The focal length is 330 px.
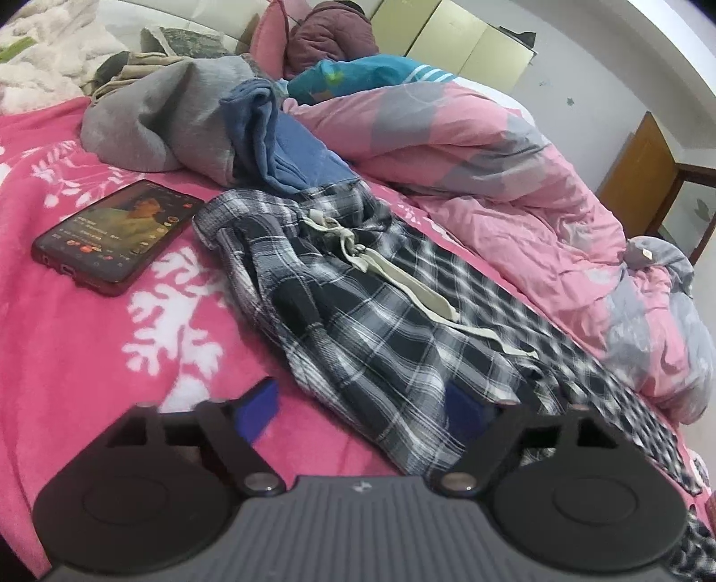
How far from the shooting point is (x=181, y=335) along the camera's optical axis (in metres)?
0.152

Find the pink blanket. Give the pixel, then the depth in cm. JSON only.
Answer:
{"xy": [90, 340], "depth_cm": 11.7}

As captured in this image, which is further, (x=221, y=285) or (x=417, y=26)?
(x=417, y=26)

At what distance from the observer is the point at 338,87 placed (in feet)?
2.352

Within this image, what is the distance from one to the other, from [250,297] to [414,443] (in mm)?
118

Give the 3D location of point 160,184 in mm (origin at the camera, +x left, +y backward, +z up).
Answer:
(200, -275, 122)

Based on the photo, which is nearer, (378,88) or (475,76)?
(378,88)

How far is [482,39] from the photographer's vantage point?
5.281ft

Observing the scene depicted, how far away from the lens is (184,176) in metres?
0.312

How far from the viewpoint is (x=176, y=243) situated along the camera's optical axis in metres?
0.207

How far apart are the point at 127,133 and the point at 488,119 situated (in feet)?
2.303

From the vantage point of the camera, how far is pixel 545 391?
11.92 inches

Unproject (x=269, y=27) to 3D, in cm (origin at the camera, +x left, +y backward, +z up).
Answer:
(31.3, -80.8, 95.2)

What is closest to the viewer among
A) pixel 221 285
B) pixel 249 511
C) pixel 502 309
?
pixel 249 511

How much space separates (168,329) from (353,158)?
72.9 centimetres

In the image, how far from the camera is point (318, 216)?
0.312 meters

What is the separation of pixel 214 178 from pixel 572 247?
2.751 feet

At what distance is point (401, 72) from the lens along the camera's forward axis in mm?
668

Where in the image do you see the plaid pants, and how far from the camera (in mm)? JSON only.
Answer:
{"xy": [372, 309], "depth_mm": 262}
